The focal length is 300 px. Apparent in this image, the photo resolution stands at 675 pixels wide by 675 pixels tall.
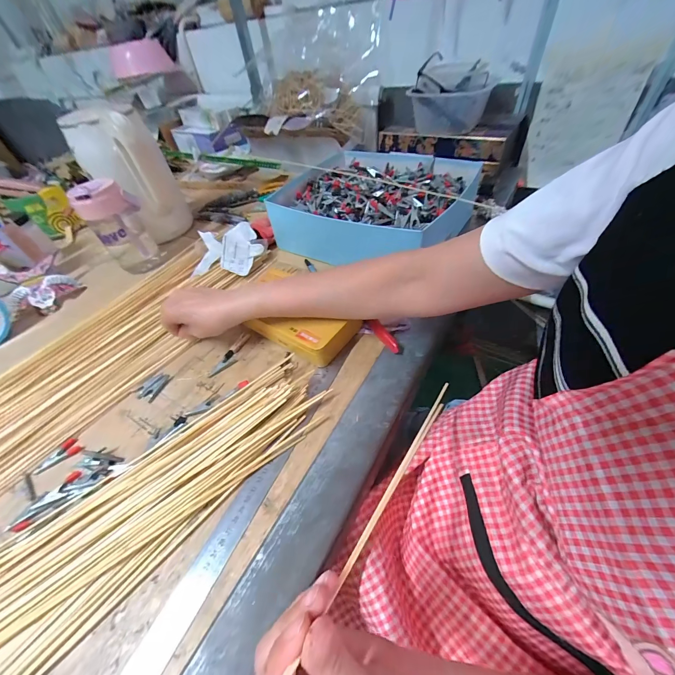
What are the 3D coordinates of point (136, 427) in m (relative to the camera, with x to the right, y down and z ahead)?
(-0.248, 0.112, 0.372)

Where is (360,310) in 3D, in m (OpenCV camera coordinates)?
(0.028, -0.033, 0.369)

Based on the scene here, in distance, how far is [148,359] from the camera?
43.8cm

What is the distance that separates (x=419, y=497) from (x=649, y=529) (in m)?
0.20

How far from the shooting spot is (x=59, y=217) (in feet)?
2.46

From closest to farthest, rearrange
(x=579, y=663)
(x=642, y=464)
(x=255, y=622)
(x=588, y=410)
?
(x=642, y=464), (x=588, y=410), (x=255, y=622), (x=579, y=663)

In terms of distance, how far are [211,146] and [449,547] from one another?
1222mm

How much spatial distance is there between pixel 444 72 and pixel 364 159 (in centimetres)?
29.1

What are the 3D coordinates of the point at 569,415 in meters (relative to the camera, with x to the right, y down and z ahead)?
(0.169, 0.057, 0.219)

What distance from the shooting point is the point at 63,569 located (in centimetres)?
27.0

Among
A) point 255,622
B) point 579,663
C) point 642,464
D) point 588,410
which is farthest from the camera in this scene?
point 579,663

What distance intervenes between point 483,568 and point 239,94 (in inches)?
54.04

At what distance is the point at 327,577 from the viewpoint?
165 mm

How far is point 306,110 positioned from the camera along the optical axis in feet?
2.49

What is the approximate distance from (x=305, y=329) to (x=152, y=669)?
0.33 m

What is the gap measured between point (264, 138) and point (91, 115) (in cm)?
41.0

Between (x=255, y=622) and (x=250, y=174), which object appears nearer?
(x=255, y=622)

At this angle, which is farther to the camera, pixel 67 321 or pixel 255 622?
pixel 67 321

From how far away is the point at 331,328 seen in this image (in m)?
0.39

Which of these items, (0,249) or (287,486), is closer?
(287,486)

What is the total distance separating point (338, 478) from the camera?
0.999ft

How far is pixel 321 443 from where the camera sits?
0.34m

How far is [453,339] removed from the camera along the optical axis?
23.05 inches
